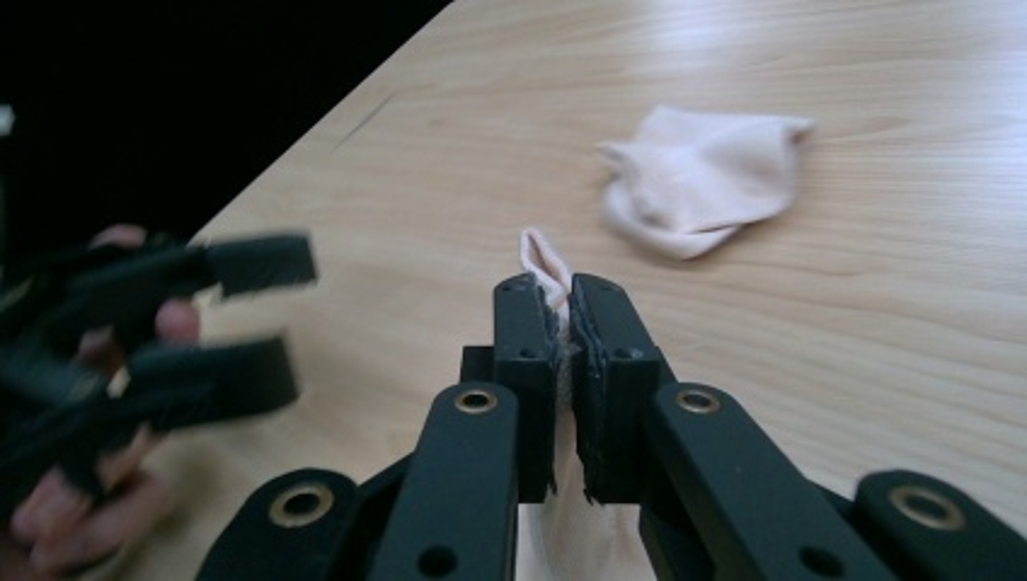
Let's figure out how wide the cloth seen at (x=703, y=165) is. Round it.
3 inches

